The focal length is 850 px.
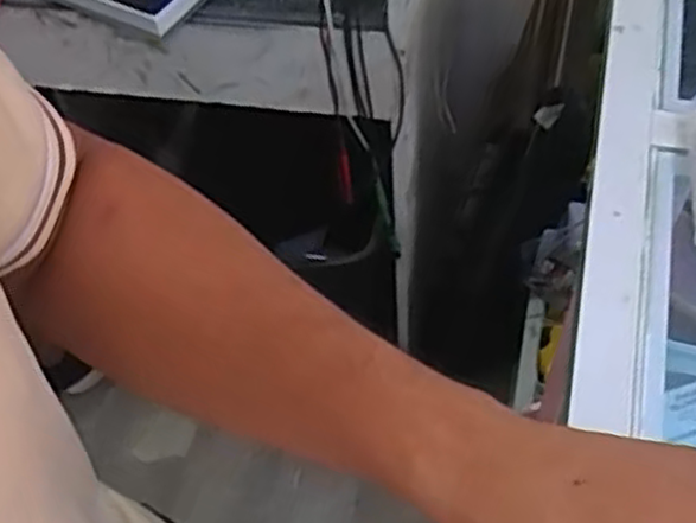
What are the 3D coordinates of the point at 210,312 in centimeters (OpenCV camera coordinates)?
(-5.3, 2.1, 32.6)

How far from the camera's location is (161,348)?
0.328 meters

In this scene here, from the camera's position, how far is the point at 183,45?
3.305 ft

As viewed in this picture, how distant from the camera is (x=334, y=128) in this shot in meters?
1.066

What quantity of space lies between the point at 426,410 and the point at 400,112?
0.786m

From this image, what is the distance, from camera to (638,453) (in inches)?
9.74

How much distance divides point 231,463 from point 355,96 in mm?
753

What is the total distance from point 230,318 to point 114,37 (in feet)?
2.584

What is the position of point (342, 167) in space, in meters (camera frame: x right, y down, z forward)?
(-0.007, -0.113, 1.104)

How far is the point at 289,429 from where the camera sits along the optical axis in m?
0.310

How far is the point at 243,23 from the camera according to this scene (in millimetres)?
976

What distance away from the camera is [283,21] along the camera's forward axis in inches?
38.09

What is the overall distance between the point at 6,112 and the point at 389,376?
167 mm

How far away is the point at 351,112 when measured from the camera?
1046 millimetres

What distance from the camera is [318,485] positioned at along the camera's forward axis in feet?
4.755

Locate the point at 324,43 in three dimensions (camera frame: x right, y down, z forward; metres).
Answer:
(-0.026, -0.232, 0.972)
